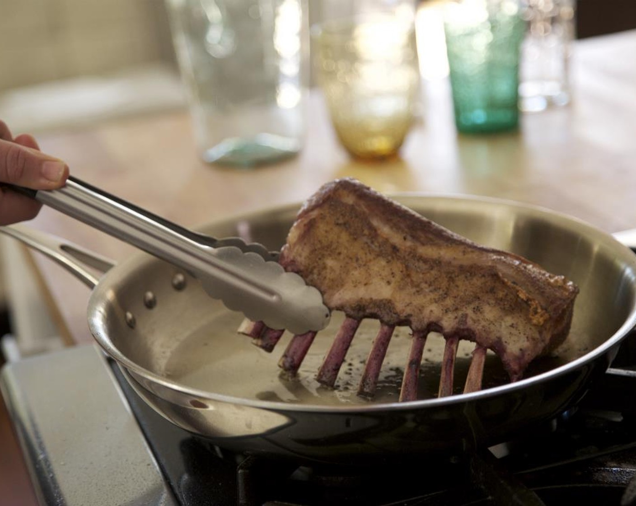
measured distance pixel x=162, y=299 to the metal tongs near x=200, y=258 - 11.2 centimetres
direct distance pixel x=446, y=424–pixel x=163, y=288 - 27.3 centimetres
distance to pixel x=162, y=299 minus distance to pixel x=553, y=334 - 12.7 centimetres
